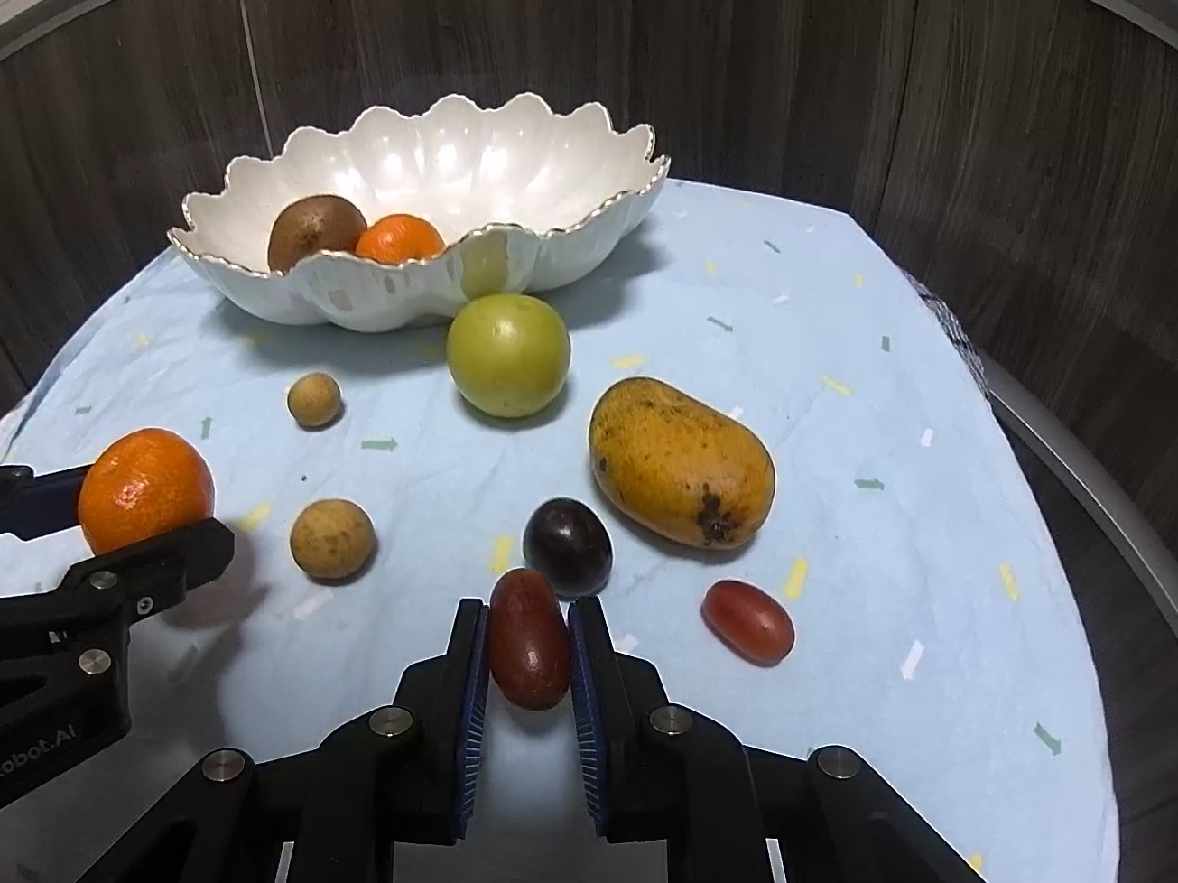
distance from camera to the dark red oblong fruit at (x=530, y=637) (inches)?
4.2in
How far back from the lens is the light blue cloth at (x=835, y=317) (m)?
0.262m
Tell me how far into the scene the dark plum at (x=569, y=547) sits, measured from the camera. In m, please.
0.155m
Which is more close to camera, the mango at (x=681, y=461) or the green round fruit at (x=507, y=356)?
the mango
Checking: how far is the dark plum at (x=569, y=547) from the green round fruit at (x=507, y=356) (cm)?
7.5cm
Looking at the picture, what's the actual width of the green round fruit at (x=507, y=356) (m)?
0.046m
